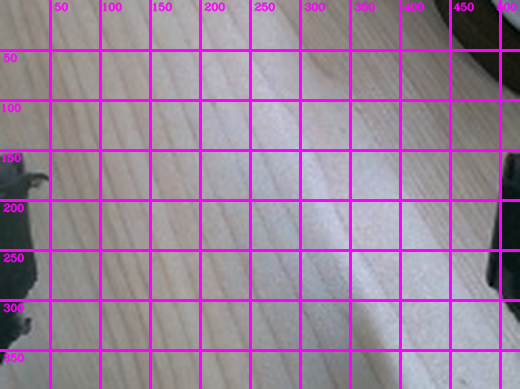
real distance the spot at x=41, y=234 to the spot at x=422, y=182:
10.2 cm.
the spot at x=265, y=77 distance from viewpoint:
17.7 cm.
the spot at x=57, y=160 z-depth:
16.8 cm.
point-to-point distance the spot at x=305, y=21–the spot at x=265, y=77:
2.3 cm.
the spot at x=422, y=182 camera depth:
16.7 cm.
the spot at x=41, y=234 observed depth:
16.1 cm.
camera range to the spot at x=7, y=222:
8.3 cm.
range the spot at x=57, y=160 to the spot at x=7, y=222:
8.9 cm.
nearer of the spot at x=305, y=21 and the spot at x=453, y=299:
The spot at x=453, y=299.
